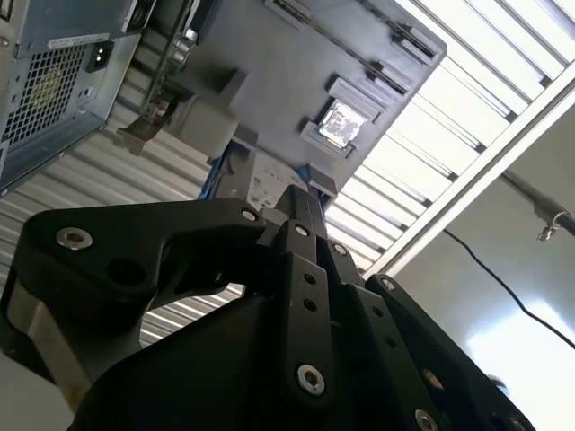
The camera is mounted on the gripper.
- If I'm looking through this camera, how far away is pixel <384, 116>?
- Depth: 338 millimeters.
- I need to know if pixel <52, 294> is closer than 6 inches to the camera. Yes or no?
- yes
